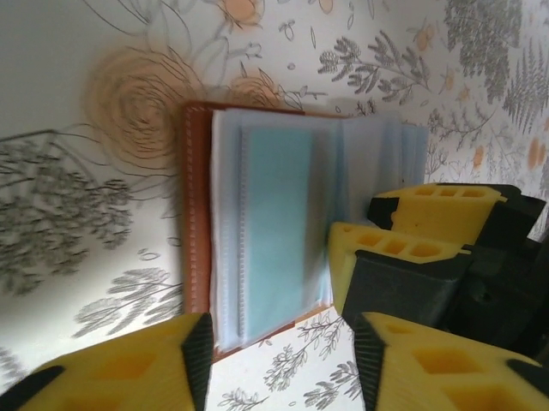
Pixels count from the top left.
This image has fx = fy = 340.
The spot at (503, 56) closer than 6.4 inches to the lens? no
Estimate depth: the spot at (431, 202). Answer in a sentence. Its depth is about 6.5 inches.
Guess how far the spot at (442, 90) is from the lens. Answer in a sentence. Its depth is about 9.3 inches.
